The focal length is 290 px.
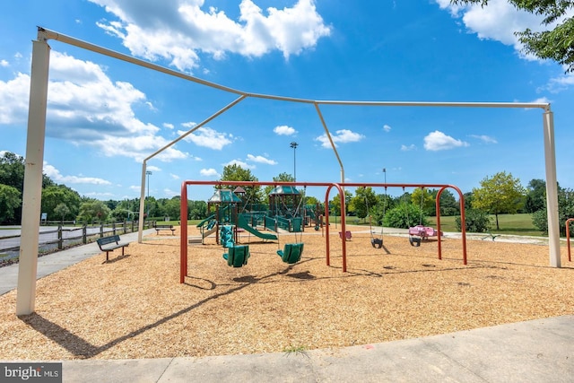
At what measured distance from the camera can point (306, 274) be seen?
8.02m

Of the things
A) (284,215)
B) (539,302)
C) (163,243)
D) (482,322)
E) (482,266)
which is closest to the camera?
(482,322)

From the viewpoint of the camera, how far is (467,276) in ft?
24.4

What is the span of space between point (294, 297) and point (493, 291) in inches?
166

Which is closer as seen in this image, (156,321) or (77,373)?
(77,373)

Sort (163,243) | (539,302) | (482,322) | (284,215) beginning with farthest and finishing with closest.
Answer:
(284,215) → (163,243) → (539,302) → (482,322)

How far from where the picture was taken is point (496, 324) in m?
4.39

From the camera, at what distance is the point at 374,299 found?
18.6 feet

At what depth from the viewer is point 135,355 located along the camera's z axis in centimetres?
353

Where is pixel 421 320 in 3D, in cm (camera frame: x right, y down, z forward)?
(213, 205, 455)

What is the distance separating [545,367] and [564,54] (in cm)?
1351

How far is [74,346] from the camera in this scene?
380 centimetres

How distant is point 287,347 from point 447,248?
446 inches

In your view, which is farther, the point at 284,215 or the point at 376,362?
the point at 284,215

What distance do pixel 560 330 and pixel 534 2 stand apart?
41.1 feet

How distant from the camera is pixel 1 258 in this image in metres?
10.7

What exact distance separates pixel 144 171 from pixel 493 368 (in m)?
15.3

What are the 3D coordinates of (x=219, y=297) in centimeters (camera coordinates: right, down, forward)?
(-141, 221, 598)

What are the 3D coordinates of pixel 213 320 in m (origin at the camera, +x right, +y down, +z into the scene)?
(-1.21, 2.11, 4.68)

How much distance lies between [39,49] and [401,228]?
25.9 m

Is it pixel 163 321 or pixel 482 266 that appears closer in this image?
pixel 163 321

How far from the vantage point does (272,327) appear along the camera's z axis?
14.2 feet

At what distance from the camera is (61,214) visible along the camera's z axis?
63656 millimetres
